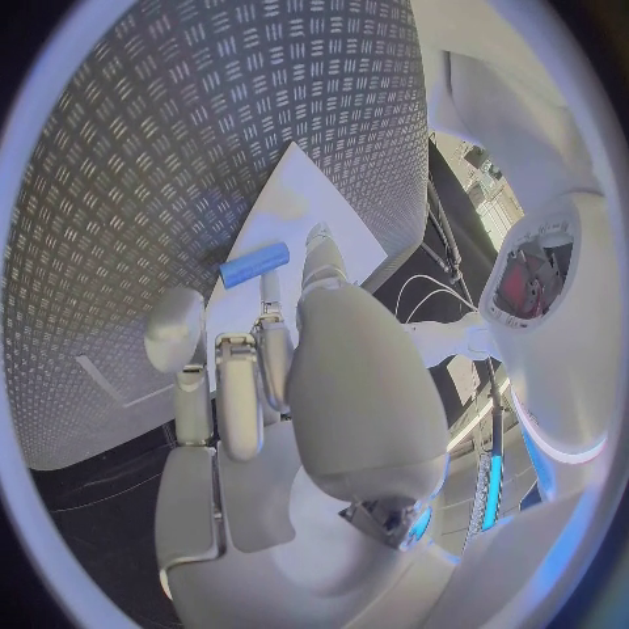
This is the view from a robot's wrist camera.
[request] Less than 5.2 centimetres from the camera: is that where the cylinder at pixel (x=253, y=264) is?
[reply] no
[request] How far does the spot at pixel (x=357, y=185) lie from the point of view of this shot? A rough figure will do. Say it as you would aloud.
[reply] fourteen centimetres
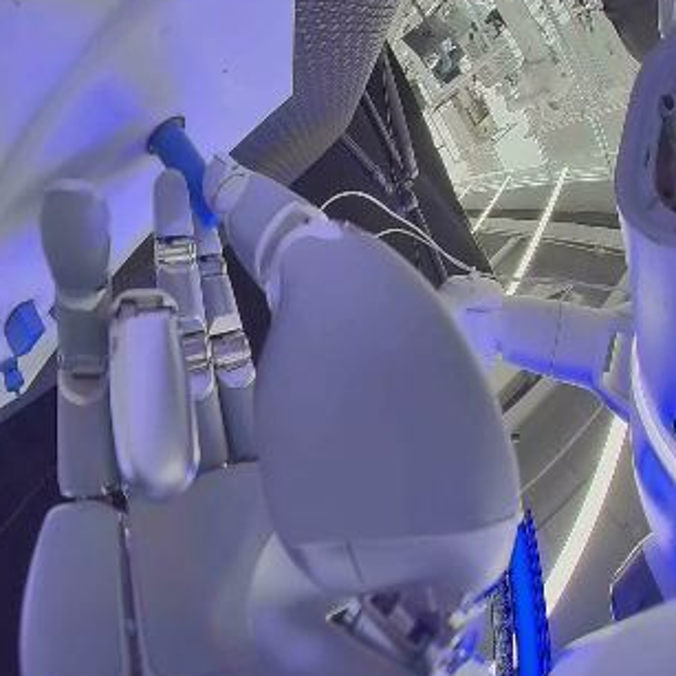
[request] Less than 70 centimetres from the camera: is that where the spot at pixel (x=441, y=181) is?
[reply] no
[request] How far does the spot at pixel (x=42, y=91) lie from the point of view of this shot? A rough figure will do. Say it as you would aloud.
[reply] four centimetres
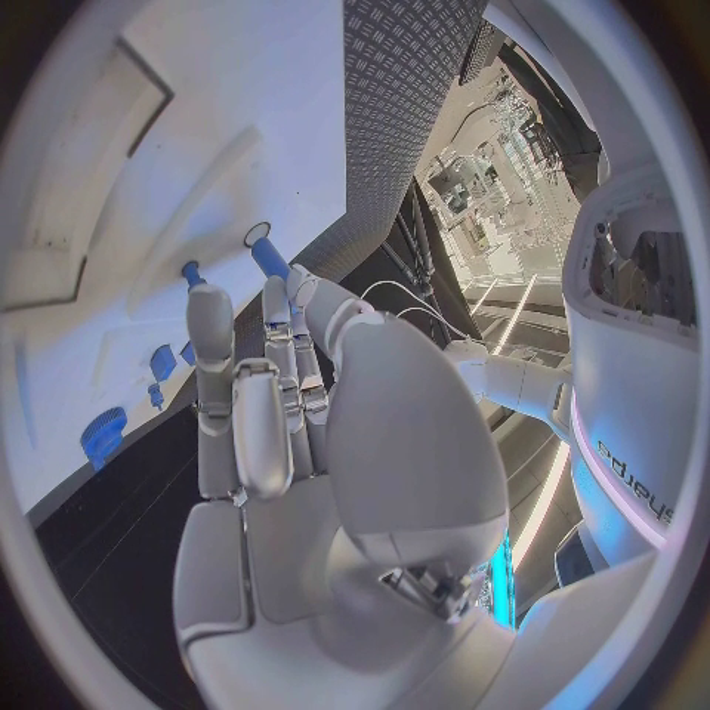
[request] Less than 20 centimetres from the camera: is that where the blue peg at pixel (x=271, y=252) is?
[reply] yes
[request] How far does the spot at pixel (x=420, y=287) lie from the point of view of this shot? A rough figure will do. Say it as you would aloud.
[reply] sixty-two centimetres
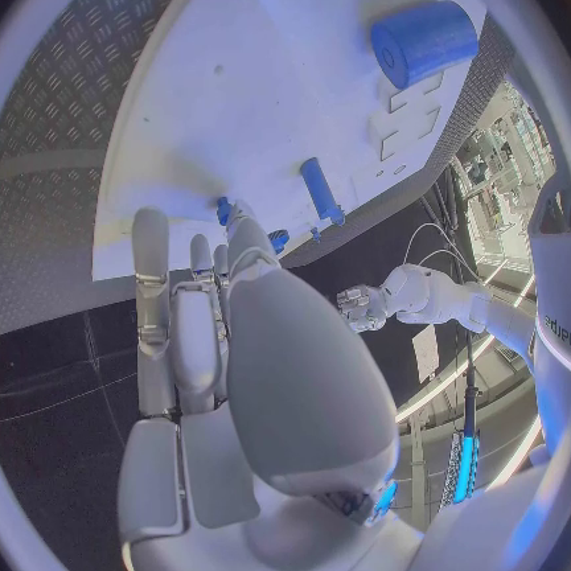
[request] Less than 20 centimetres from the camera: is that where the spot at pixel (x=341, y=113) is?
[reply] yes
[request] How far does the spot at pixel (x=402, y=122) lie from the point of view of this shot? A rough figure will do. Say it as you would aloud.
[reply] eleven centimetres
